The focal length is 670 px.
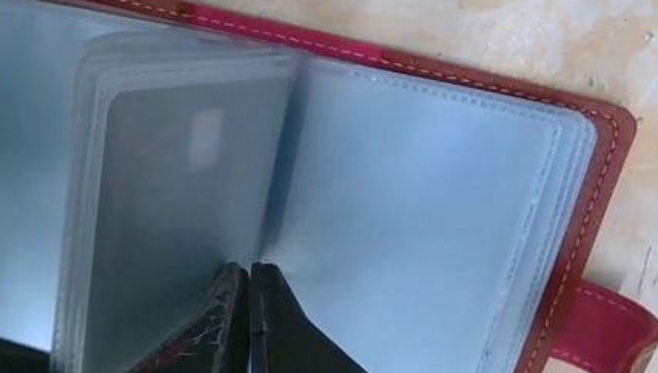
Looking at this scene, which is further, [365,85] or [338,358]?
[365,85]

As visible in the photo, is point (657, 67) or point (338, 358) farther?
point (657, 67)

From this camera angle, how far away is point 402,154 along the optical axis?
150mm

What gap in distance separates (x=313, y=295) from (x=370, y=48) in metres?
0.059

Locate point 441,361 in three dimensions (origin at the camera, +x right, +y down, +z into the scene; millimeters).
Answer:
(26, 41, 160)

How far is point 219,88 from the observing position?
129 mm

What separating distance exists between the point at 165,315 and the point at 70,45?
0.065m

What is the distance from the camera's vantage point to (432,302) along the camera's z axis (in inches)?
6.15

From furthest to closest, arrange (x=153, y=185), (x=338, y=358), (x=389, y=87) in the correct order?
(x=389, y=87), (x=153, y=185), (x=338, y=358)

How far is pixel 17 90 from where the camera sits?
0.150 meters

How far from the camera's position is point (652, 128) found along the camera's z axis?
15.6 cm

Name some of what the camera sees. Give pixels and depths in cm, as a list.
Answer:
- snap strap (604, 335): 15.9 cm
- grey card (181, 196): 12.7 cm
- card holder (421, 210): 15.2 cm

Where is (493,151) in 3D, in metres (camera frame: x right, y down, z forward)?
(0.035, -0.008, 0.149)

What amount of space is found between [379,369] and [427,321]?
1.7cm

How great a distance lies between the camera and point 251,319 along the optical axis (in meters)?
0.109

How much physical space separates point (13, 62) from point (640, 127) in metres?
0.144

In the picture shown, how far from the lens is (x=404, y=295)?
0.156m

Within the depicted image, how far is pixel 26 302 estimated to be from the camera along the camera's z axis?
15.5cm
